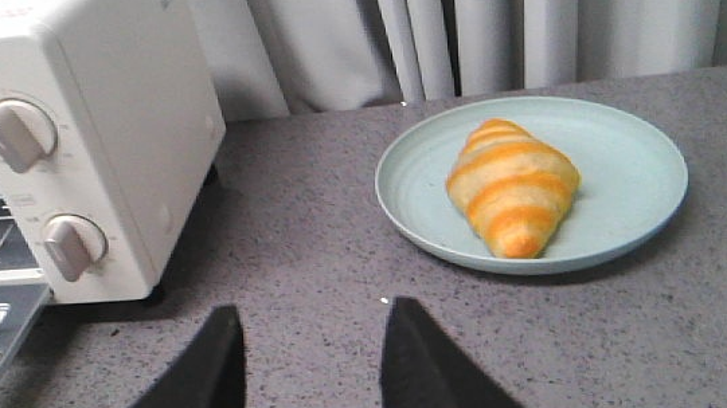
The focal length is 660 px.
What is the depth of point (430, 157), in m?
0.52
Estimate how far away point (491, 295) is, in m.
0.40
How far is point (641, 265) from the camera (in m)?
0.40
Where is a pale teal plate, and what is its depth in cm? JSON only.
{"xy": [630, 165], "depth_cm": 46.5}
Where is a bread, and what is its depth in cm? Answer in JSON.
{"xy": [511, 184], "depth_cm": 41.8}
